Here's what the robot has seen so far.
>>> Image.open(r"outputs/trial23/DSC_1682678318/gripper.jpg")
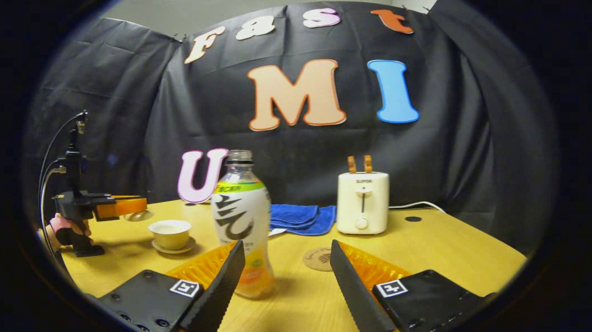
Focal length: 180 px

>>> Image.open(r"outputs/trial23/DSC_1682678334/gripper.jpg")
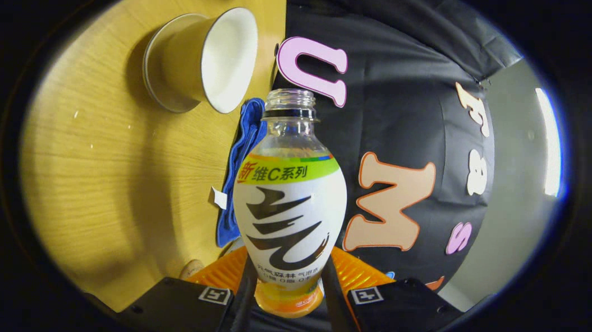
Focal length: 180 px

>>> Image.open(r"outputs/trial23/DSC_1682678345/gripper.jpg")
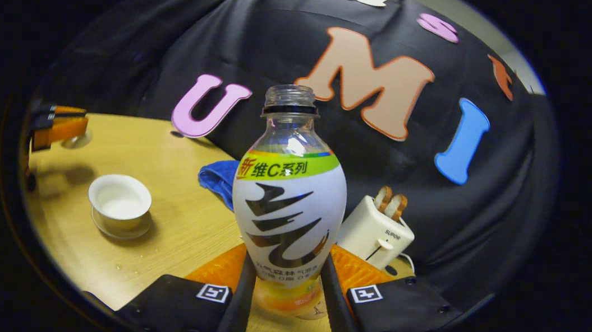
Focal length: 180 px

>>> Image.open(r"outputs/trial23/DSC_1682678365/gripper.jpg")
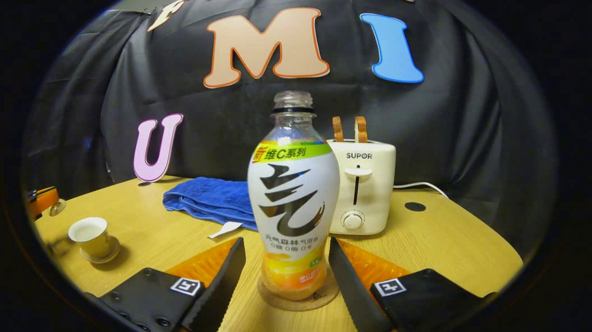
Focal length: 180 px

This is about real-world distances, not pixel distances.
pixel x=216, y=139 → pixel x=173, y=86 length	329 millimetres.
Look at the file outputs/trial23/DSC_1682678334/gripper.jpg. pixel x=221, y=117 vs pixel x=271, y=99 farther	Pixel x=221, y=117.
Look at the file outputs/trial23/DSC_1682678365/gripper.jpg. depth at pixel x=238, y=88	473 millimetres.
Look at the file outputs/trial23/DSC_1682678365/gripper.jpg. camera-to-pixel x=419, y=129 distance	418 millimetres.
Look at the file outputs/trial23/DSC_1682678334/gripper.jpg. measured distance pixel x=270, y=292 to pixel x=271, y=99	137 millimetres.
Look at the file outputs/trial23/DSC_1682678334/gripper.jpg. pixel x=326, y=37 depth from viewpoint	562 millimetres.
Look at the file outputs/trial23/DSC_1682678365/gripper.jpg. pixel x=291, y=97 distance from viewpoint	102 millimetres.
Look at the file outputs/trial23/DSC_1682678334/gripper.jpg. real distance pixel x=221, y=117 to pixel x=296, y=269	305 millimetres.
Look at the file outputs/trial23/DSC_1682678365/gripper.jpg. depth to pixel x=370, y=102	441 millimetres.
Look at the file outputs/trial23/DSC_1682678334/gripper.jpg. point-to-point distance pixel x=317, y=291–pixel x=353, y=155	535 millimetres.
